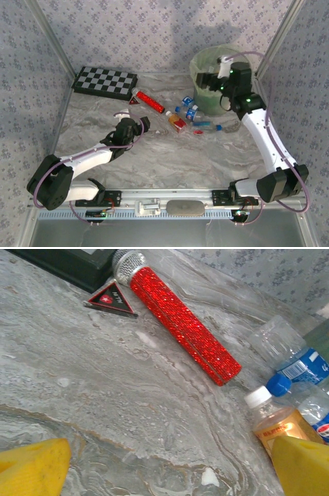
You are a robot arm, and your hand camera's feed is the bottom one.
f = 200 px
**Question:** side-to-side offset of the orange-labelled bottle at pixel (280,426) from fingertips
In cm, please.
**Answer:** Around 12.3 centimeters right.

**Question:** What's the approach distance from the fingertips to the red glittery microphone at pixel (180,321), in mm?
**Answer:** Still 191 millimeters.

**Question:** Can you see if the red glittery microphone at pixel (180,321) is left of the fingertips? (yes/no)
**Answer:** no

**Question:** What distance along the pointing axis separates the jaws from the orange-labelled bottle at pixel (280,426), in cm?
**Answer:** Around 10.7 centimeters forward.

